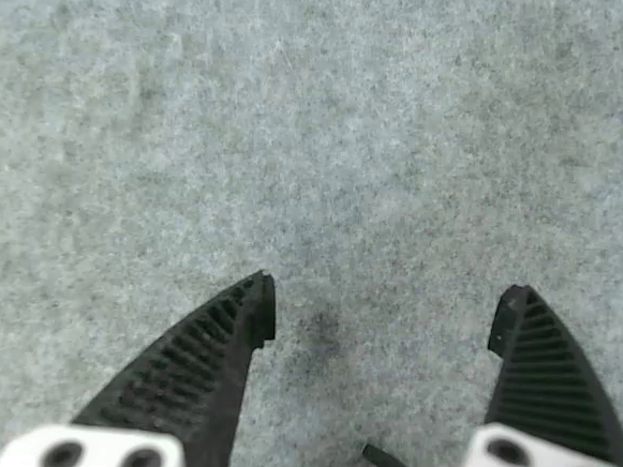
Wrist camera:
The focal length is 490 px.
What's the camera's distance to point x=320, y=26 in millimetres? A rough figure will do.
138 mm.
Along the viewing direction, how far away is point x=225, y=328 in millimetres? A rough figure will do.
112 mm.
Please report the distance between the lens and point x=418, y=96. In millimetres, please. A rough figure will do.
141 mm.
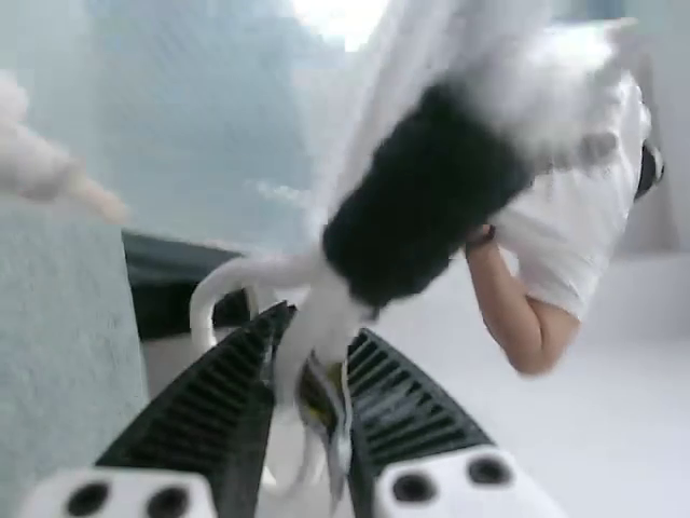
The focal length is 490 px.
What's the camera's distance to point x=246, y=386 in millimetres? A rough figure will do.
96 mm.
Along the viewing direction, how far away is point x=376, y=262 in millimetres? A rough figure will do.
97 mm.
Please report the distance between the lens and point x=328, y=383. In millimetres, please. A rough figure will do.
105 mm.
